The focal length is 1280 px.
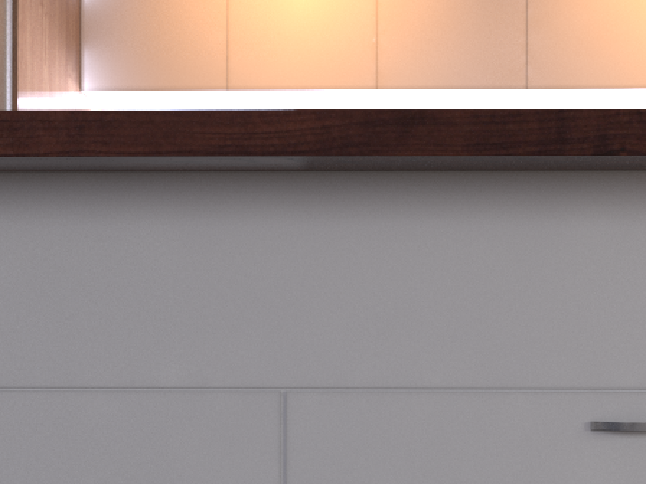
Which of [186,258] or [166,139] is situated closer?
[166,139]

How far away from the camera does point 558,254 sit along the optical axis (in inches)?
57.3

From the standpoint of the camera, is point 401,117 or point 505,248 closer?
point 401,117

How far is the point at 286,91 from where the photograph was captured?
14.0 feet

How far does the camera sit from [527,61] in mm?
4141

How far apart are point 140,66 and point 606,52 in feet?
4.97

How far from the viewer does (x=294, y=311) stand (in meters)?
1.49

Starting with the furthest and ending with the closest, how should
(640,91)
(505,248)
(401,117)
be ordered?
(640,91)
(505,248)
(401,117)

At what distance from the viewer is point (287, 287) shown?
58.8 inches

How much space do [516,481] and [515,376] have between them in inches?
4.8

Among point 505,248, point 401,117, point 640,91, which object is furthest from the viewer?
point 640,91

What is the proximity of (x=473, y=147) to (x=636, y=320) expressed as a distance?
285mm

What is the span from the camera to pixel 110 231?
1.53 metres

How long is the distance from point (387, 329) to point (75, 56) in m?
3.03

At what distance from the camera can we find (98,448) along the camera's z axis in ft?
4.94

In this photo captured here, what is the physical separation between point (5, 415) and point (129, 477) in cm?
16

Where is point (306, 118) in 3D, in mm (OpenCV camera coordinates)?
(-17, -131, 1386)

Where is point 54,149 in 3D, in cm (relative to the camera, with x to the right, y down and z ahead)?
(-29, -10, 142)

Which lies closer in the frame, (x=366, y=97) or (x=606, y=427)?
(x=606, y=427)

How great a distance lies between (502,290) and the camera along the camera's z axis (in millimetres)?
1461

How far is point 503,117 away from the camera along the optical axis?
4.46 feet

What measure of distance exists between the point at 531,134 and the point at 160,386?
1.70ft

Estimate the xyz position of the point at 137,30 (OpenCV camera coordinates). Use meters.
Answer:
(-0.60, -0.68, 4.32)
